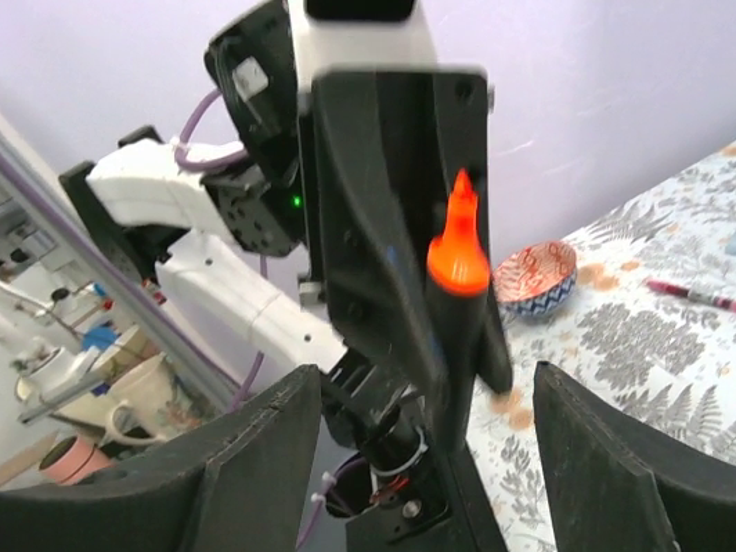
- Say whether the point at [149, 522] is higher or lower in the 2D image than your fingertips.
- Lower.
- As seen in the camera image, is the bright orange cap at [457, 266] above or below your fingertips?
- Above.
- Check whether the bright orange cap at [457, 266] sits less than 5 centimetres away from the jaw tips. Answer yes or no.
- Yes.
